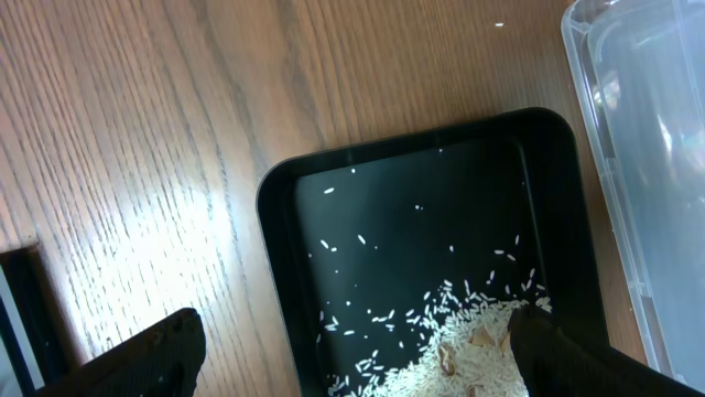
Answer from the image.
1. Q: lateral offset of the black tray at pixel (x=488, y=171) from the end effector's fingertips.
Right 0.092 m
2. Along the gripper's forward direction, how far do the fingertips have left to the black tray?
0.158 m
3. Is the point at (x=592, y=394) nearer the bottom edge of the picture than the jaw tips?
Yes
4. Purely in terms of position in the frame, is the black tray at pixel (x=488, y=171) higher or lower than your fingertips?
Higher
